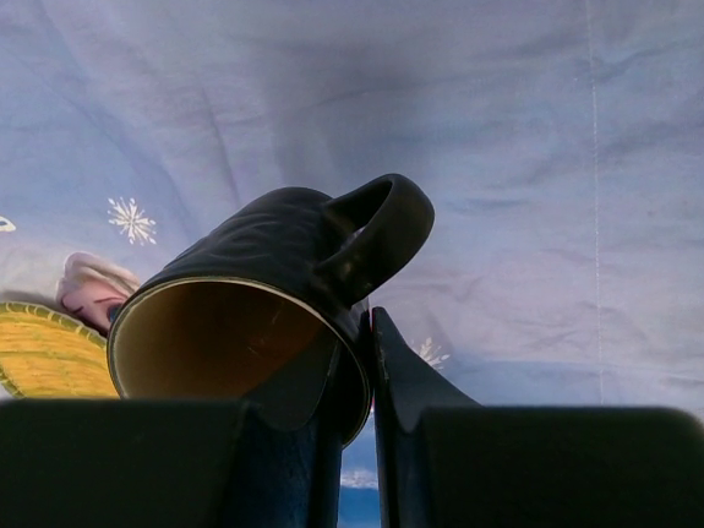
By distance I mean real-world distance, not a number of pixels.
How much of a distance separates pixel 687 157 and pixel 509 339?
11.5 cm

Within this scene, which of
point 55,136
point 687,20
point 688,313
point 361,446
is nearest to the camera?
point 687,20

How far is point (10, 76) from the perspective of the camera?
248 millimetres

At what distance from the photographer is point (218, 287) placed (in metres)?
0.155

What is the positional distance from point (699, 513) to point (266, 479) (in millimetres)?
38

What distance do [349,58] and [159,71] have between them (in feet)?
0.300

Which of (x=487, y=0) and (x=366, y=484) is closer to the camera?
(x=487, y=0)

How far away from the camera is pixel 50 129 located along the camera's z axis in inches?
10.22

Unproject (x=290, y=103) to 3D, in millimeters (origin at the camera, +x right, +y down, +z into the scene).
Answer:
(-26, -69, 206)

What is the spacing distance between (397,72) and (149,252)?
189mm

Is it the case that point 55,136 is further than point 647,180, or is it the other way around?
point 55,136

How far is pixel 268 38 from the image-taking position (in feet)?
0.631

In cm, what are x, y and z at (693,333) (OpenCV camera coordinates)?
(15.3, 3.1, 20.9)

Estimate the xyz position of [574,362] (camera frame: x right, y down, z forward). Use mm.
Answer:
(112, 49, 239)

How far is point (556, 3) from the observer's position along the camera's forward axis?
0.155 m

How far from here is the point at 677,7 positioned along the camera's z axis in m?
0.146

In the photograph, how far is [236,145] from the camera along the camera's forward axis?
0.226 m

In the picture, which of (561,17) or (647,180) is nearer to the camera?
(561,17)

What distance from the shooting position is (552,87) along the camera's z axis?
0.558 feet

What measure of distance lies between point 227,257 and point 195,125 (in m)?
0.139

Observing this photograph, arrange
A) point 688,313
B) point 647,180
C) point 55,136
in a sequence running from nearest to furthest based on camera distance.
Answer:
1. point 647,180
2. point 688,313
3. point 55,136

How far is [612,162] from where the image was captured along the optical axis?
0.585ft

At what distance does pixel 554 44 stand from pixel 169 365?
6.42 inches
